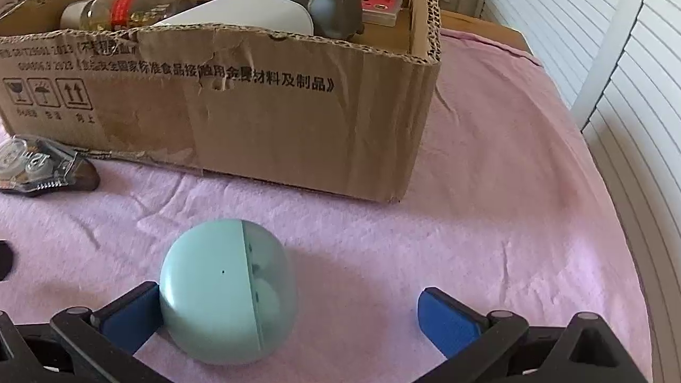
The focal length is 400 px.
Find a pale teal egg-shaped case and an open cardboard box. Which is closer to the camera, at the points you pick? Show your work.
Pale teal egg-shaped case: pixel (227, 292), depth ≈ 11.6 cm
Open cardboard box: pixel (252, 114), depth ≈ 15.6 cm
Compare the depths: 11.6 < 15.6
Closer: pale teal egg-shaped case
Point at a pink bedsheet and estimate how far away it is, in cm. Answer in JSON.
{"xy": [490, 216], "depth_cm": 18.2}
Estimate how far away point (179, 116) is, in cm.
16.6
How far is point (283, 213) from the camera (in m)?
0.181
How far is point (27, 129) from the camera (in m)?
0.201
